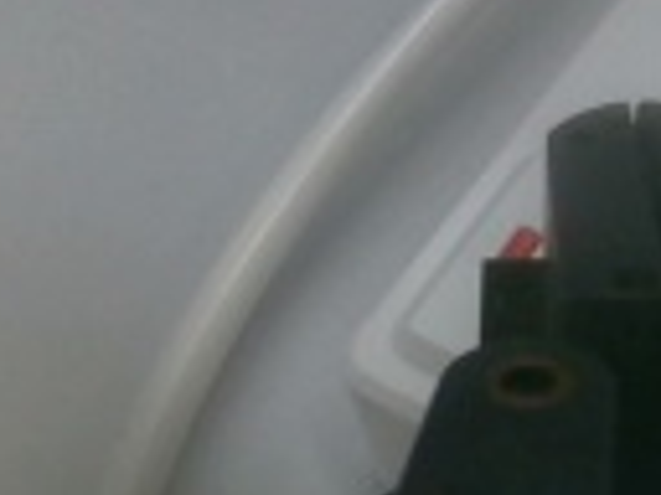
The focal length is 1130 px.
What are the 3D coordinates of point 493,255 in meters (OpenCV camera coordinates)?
(0.015, 0.001, 0.103)

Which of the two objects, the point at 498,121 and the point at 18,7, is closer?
the point at 498,121

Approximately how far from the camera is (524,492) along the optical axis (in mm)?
63

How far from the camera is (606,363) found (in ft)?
0.252

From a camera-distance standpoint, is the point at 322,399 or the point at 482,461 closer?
the point at 482,461

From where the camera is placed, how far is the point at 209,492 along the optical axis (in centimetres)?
13.8

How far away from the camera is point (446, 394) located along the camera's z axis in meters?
0.072

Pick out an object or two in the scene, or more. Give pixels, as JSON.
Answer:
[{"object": "small red switch", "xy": [518, 250]}]

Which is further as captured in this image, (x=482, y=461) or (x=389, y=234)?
(x=389, y=234)

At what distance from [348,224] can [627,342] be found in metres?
0.083

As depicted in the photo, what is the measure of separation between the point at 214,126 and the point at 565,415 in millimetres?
114

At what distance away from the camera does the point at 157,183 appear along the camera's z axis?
0.559 ft

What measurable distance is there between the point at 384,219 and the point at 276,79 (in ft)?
0.114

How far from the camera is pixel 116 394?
0.150 meters

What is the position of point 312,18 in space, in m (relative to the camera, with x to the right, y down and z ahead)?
(-0.002, -0.038, 0.184)

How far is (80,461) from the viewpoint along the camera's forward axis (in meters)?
0.145

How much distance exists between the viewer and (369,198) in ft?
0.522
